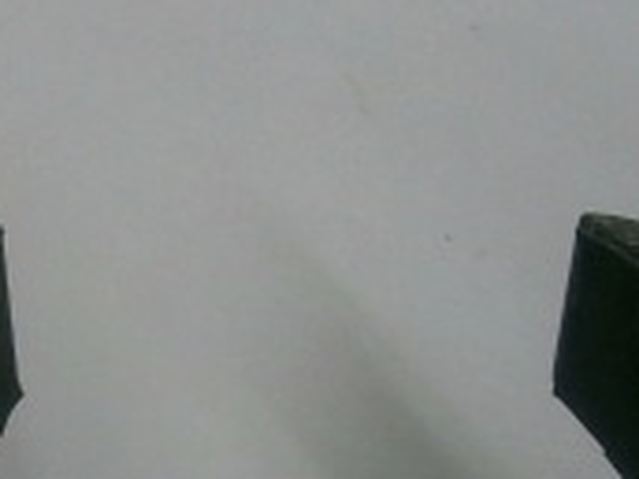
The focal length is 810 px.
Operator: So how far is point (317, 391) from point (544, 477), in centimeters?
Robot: around 4.3 cm
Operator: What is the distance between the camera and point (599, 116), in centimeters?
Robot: around 18.5 cm
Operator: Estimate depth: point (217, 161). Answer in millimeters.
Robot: around 190 mm
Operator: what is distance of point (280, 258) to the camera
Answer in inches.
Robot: around 6.8 in
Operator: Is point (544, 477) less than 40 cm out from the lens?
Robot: yes
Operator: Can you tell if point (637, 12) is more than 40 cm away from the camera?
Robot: no
